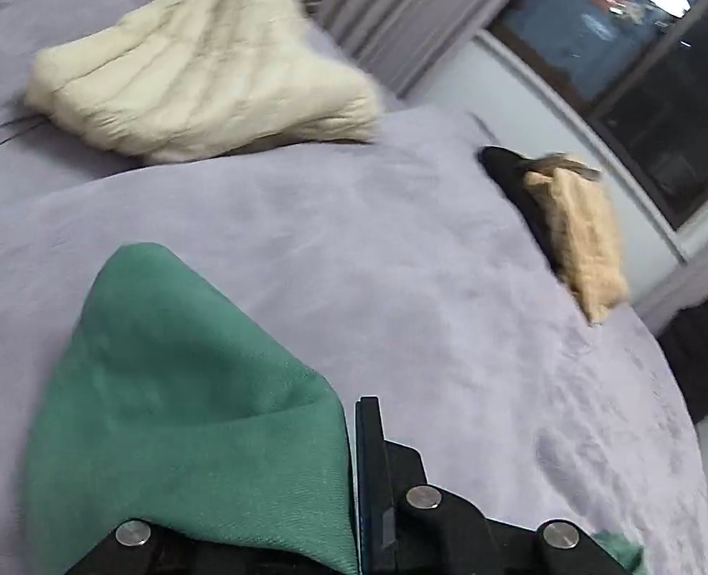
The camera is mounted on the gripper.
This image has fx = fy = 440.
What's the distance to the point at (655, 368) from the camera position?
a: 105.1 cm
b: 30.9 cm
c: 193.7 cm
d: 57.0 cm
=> a
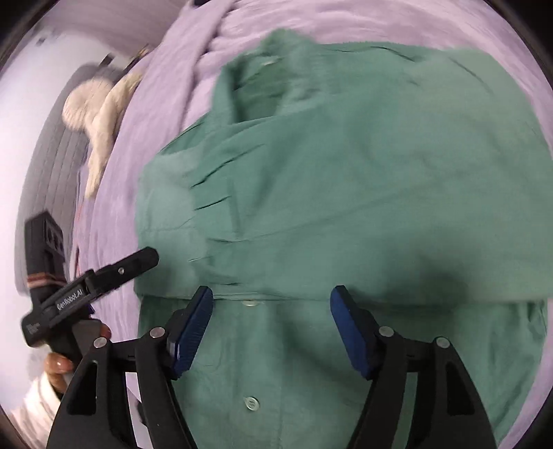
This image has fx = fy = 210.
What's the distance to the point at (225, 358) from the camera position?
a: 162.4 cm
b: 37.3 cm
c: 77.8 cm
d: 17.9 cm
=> d
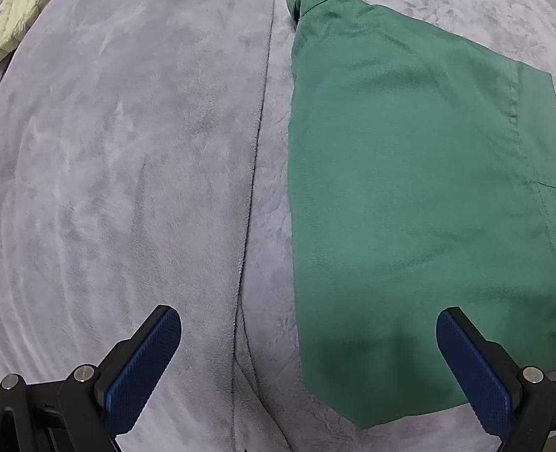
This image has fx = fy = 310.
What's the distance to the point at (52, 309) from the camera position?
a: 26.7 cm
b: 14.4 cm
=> a
